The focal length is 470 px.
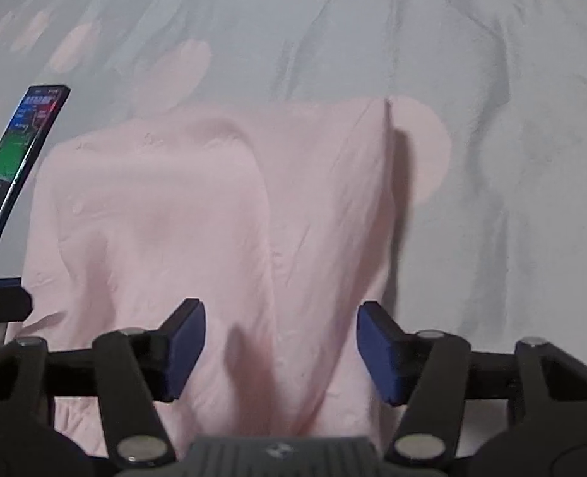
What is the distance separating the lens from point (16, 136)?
0.388 m

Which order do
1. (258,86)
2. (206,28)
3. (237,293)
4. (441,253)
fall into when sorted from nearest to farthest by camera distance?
(237,293)
(441,253)
(258,86)
(206,28)

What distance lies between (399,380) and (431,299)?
0.105 m

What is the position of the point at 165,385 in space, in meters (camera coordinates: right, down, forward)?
(-0.028, 0.033, 0.099)

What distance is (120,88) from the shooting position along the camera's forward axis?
1.159ft

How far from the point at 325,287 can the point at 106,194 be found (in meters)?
0.129

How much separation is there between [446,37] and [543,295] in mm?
154

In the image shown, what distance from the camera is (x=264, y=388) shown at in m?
0.158

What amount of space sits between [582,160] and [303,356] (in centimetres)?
15.3

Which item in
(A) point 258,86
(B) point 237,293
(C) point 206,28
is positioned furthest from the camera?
(C) point 206,28

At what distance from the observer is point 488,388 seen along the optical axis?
0.294 feet

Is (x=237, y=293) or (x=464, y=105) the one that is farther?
(x=464, y=105)

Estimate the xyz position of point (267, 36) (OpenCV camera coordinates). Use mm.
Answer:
(-17, -138, 302)

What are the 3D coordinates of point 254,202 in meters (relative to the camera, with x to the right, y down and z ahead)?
(-0.017, -0.015, 0.198)

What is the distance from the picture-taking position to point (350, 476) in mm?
54

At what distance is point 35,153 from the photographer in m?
0.371

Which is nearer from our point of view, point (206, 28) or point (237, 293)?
point (237, 293)

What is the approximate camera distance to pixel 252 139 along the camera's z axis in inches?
8.42

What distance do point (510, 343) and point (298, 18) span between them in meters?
0.244

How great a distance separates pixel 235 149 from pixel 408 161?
3.34 inches

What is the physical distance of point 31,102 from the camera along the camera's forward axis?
1.311 feet

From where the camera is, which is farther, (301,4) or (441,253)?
(301,4)

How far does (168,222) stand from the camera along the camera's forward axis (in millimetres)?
204
